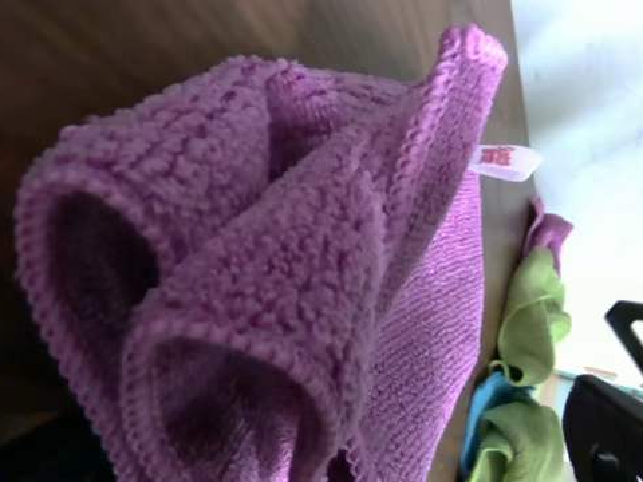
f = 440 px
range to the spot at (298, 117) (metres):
0.10
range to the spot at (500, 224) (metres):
0.41
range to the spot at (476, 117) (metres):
0.09
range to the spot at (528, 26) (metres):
0.34
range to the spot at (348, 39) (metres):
0.15
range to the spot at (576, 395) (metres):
0.09
